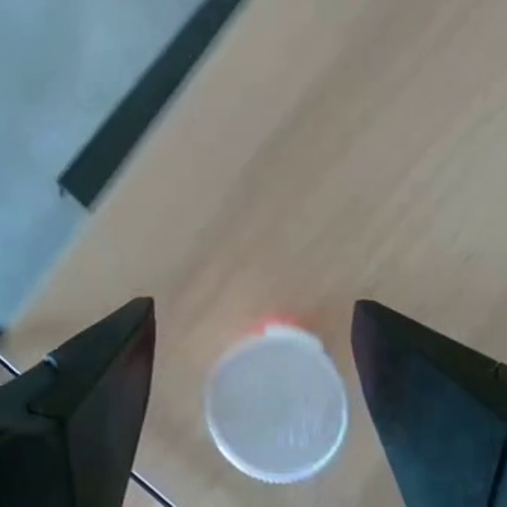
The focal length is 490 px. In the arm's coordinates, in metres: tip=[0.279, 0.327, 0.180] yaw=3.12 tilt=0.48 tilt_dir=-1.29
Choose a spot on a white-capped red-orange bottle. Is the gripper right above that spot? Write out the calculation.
White-capped red-orange bottle: pixel (278, 406)
Spot straight below the gripper: (264, 323)
Error right in the picture ≈ 0.004 m
Error up in the picture ≈ -0.014 m
Picture right, in the arm's axes = (cos(yaw), sin(yaw)) = (cos(3.12), sin(3.12)) = (-1.000, 0.022)
Picture up, in the arm's axes = (-sin(yaw), cos(yaw)) = (-0.022, -1.000)
Move = error right · picture right + error up · picture up = 0.004 · (-1.000, 0.022) + (-0.014) · (-0.022, -1.000) = (-0.004, 0.014) m
Goal = tip + move = (0.279, 0.327) + (-0.004, 0.014) = (0.275, 0.341) m
Distance to move = √((-0.004)² + 0.014²) = 0.015 m
Lined up (within 0.02 m)? 0.015 < 0.02, so yes
